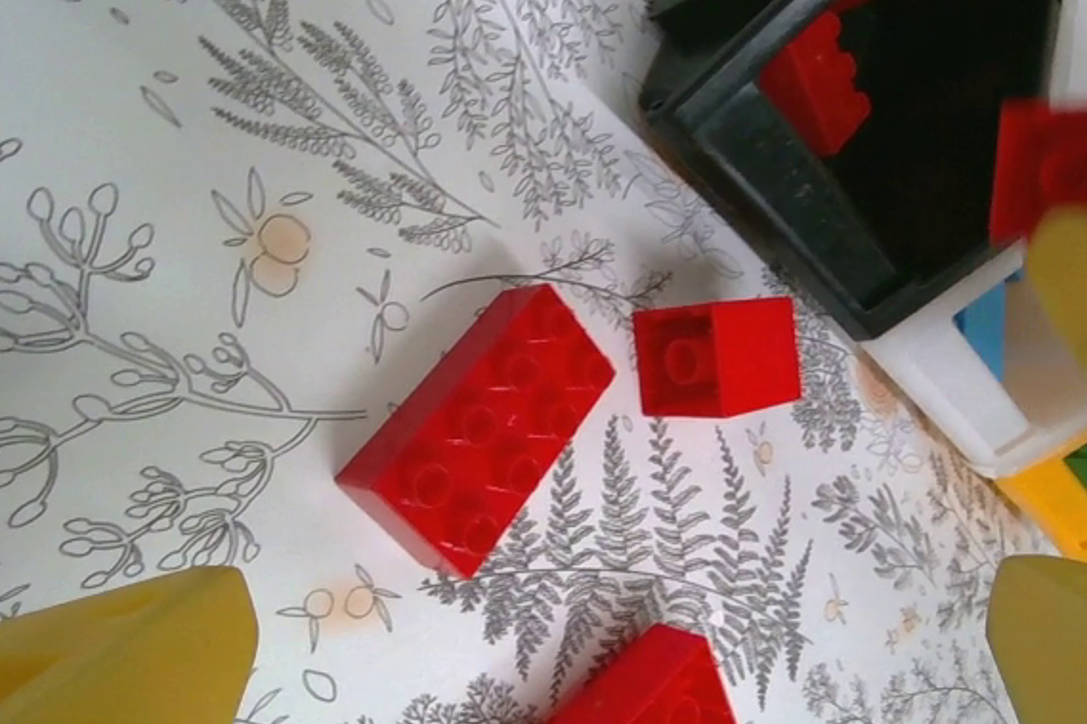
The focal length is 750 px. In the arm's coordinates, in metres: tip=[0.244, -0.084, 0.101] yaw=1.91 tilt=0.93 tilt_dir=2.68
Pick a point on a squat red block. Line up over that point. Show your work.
Squat red block: at (453, 465)
Going straight down, the gripper lands at: (328, 528)
Gap right in the picture ≈ 0.017 m
Gap up in the picture ≈ 0.013 m
Picture right, in the arm's axes = (cos(yaw), sin(yaw)) = (cos(1.91), sin(1.91)) = (-0.333, 0.943)
Picture up, in the arm's axes = (-sin(yaw), cos(yaw)) = (-0.943, -0.333)
Move = gap right · picture right + gap up · picture up = 0.017 · (-0.333, 0.943) + 0.013 · (-0.943, -0.333) = (-0.018, 0.012) m
Target = tip + move = (0.244, -0.084) + (-0.018, 0.012) = (0.226, -0.072) m
Distance to move = √((-0.018)² + 0.012²) = 0.022 m
Lined up already (within 0.02 m)? 0.022 ≥ 0.02, so no
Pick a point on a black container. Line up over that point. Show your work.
Black container: at (929, 33)
Going straight down, the gripper lands at: (328, 528)
Gap right in the picture ≈ 0.229 m
Gap up in the picture ≈ 0.180 m
Picture right, in the arm's axes = (cos(yaw), sin(yaw)) = (cos(1.91), sin(1.91)) = (-0.333, 0.943)
Picture up, in the arm's axes = (-sin(yaw), cos(yaw)) = (-0.943, -0.333)
Move = gap right · picture right + gap up · picture up = 0.229 · (-0.333, 0.943) + 0.180 · (-0.943, -0.333) = (-0.246, 0.156) m
Target = tip + move = (0.244, -0.084) + (-0.246, 0.156) = (-0.002, 0.072) m
Distance to move = √((-0.246)² + 0.156²) = 0.291 m
Lined up already (within 0.02 m)? 0.291 ≥ 0.02, so no
